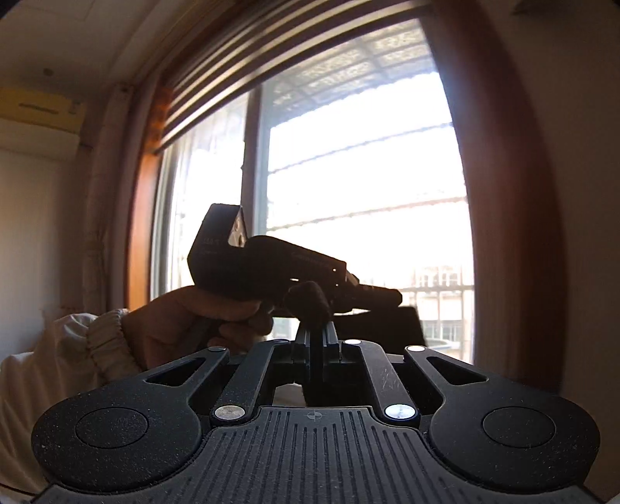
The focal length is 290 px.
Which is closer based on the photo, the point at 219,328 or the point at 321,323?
the point at 321,323

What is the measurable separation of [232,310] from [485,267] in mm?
402

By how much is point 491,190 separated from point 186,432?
1.598ft

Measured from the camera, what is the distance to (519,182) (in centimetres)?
35.5

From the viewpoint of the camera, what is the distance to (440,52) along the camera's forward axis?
1.418ft

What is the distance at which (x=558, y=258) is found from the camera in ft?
1.039

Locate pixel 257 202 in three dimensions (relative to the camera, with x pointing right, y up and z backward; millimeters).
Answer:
(-168, 175, -804)

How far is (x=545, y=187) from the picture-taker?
0.331 m

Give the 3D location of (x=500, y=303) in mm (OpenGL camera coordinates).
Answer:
(289, -62, -382)

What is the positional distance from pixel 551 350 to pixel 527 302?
0.288 ft

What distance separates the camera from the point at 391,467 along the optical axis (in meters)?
0.041

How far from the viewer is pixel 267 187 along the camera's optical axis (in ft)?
2.690

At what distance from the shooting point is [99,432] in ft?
0.134

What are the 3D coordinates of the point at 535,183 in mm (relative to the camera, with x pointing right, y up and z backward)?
(341, 124, -340)

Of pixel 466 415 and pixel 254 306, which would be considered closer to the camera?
pixel 466 415

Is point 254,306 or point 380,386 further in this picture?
point 254,306

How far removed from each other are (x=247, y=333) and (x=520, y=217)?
1.341 feet

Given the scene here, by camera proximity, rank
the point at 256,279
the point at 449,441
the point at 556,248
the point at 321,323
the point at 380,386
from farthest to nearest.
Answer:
1. the point at 556,248
2. the point at 256,279
3. the point at 321,323
4. the point at 380,386
5. the point at 449,441

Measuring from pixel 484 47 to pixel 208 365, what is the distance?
663 millimetres

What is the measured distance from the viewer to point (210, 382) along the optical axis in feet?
0.230

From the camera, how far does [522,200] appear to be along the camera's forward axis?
352 millimetres

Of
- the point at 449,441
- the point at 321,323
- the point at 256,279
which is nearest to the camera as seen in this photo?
the point at 449,441

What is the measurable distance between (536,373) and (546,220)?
229 mm
